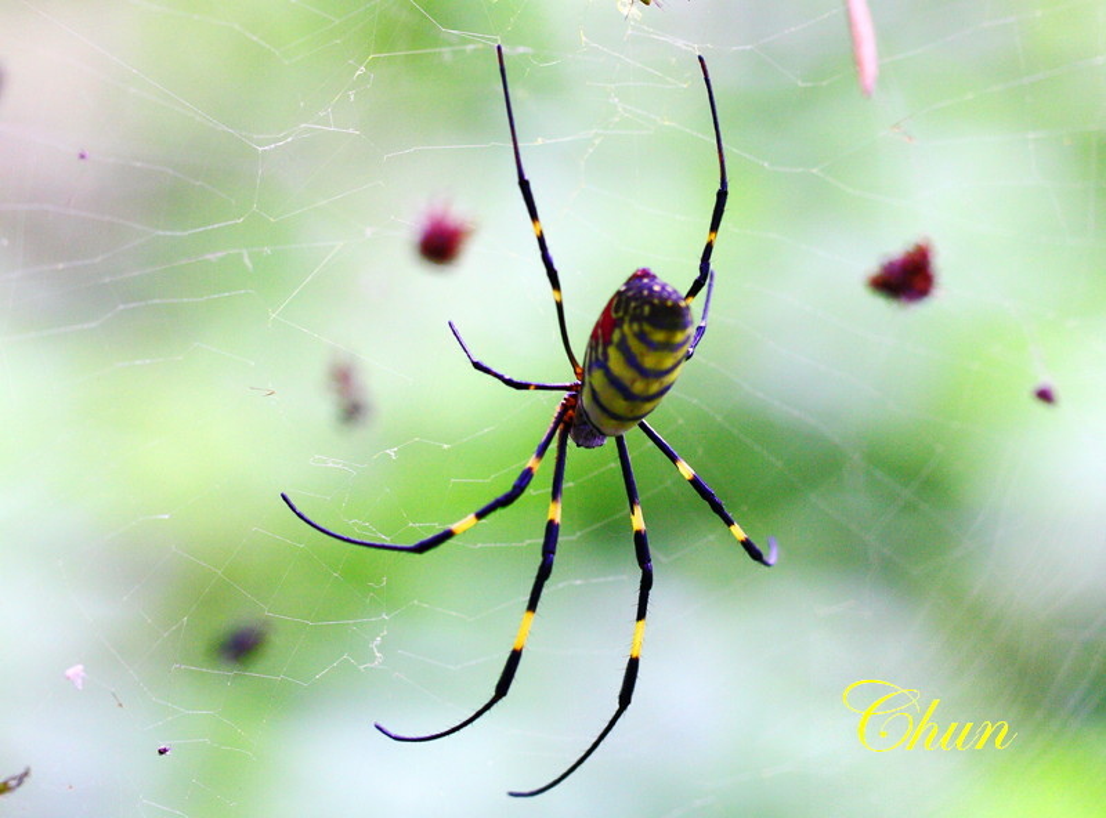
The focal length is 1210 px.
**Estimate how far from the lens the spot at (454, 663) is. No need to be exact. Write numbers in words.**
twenty centimetres

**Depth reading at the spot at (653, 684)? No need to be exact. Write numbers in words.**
twenty-two centimetres

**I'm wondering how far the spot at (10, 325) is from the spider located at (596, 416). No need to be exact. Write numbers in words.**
ten centimetres

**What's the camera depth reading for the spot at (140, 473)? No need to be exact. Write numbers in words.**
twenty centimetres

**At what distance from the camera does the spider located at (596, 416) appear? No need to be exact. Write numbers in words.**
seventeen centimetres

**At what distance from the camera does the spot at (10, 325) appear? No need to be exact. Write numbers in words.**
twenty centimetres

